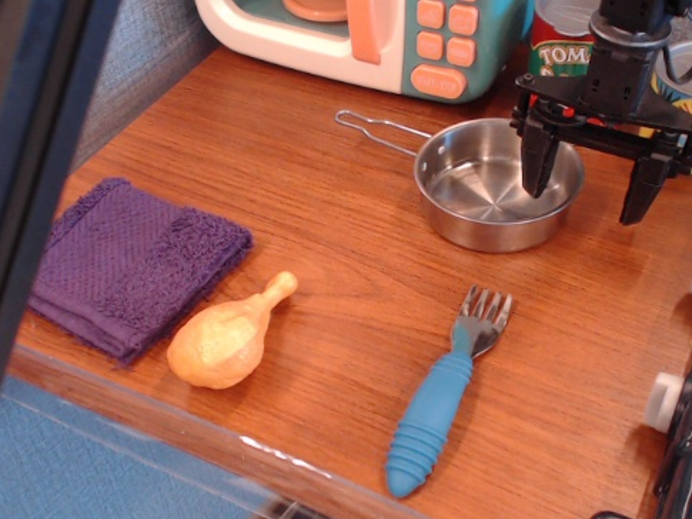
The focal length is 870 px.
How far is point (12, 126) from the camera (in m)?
0.15
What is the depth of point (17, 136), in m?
0.15
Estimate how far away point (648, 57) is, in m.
0.42
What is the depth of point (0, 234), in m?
0.16
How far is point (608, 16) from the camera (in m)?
0.42
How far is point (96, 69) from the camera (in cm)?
16.0
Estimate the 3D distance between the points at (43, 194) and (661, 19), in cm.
33.9
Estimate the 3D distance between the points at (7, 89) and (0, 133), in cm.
0.8
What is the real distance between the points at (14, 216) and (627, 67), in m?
0.34
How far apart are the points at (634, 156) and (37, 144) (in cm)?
37.2
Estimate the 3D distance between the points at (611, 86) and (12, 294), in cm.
34.8
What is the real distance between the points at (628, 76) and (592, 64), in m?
0.02
